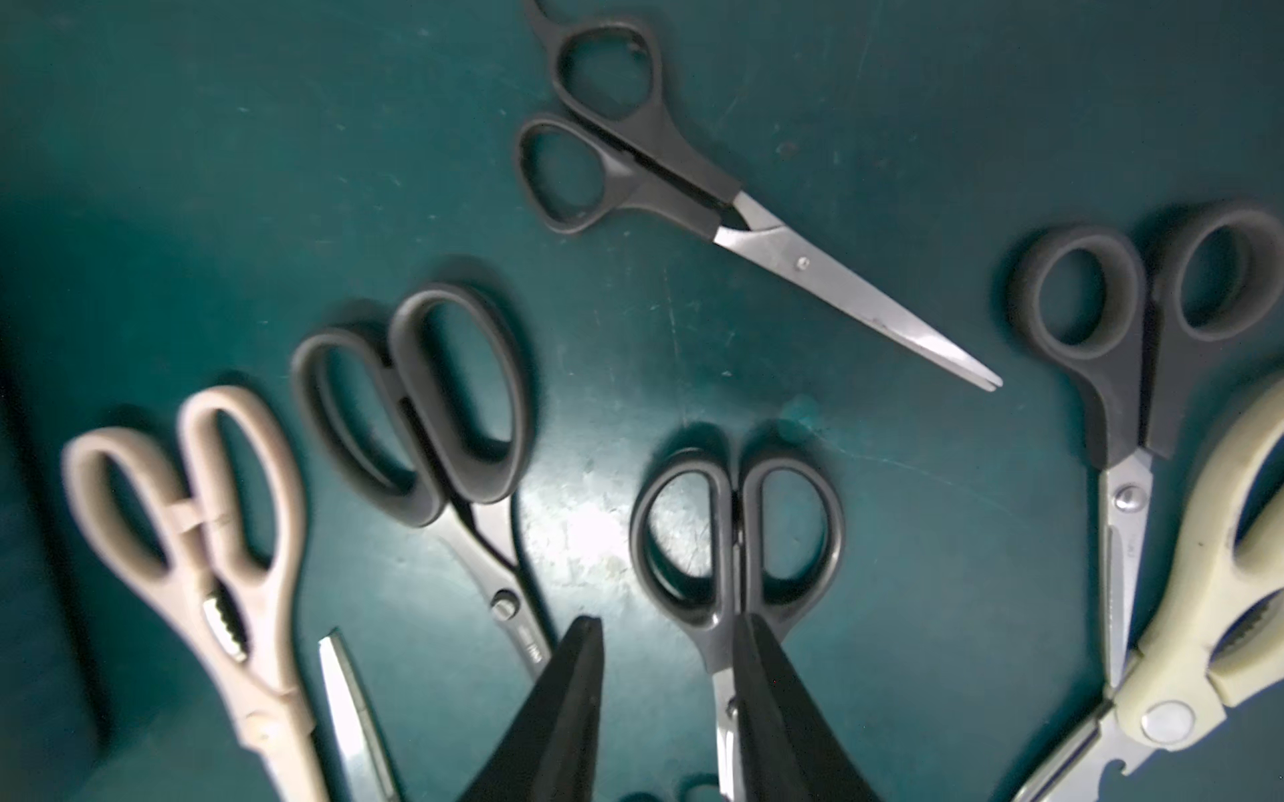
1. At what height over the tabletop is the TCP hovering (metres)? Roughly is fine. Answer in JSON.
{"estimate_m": 0.06}
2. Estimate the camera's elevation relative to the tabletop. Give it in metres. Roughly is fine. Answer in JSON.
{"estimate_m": 0.14}
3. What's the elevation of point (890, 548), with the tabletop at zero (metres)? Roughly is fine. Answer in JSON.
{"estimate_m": 0.00}
